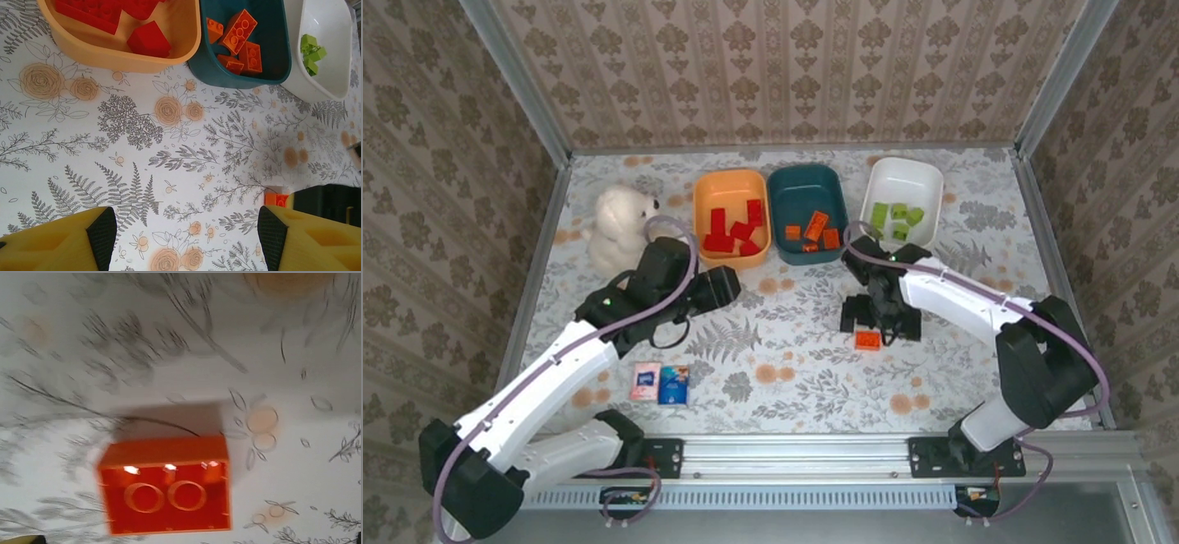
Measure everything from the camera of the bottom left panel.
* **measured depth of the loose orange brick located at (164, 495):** 12.9 centimetres
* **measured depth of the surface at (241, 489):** 14.0 centimetres
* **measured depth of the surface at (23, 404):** 13.1 centimetres
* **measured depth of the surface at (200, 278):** 11.2 centimetres
